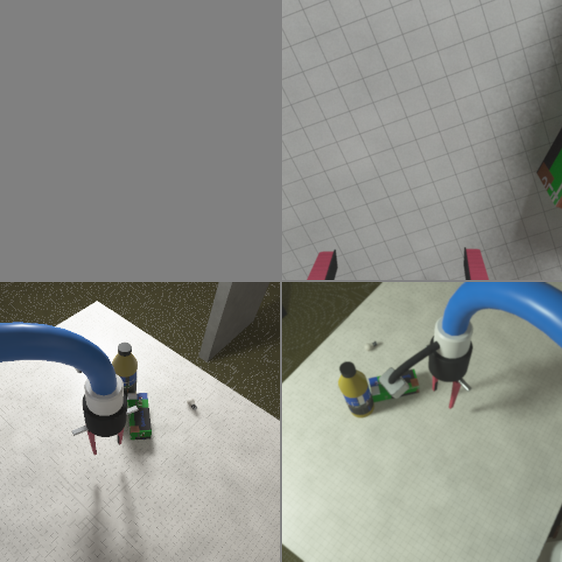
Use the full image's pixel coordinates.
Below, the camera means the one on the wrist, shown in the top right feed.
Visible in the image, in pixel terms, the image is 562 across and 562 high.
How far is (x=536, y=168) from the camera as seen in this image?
0.662 ft

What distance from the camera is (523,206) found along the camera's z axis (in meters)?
0.209

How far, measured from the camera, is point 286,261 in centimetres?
22.3

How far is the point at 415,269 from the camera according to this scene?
22.4 centimetres

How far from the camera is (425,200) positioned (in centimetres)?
20.9

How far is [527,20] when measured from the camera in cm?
17.7

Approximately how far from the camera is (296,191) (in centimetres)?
20.8

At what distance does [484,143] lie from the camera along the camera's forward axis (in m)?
0.197

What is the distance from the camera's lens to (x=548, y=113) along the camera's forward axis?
0.192m
